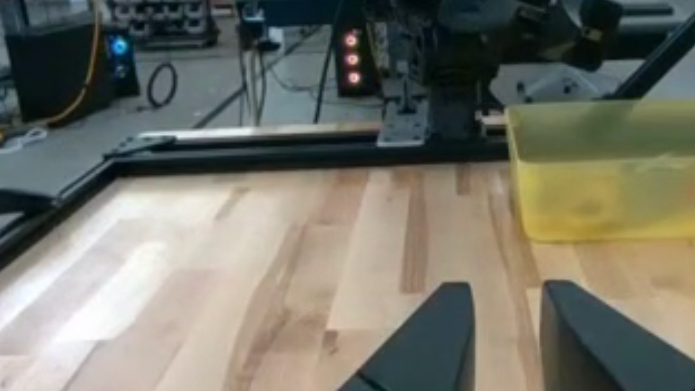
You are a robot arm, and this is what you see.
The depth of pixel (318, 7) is 121 cm.
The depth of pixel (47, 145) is 430 cm.
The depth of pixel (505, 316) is 46 cm.
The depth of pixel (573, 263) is 51 cm.
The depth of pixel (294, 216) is 65 cm.
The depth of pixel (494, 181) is 69 cm.
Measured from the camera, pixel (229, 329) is 48 cm away.
